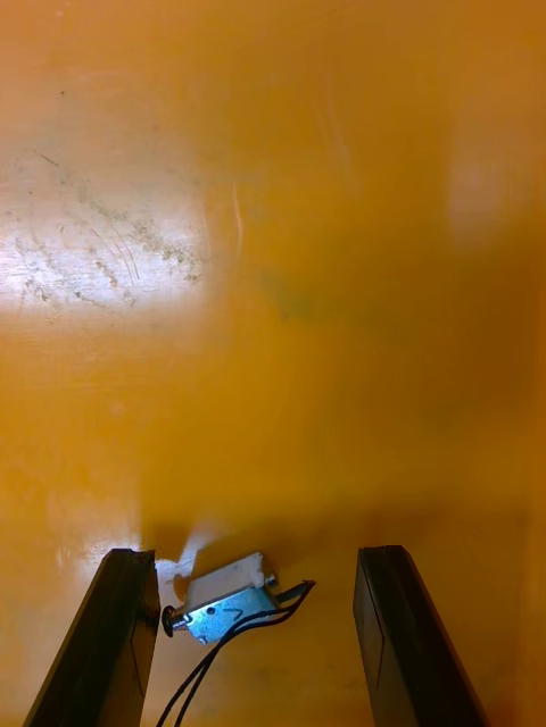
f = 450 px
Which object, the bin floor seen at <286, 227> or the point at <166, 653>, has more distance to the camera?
The point at <166, 653>

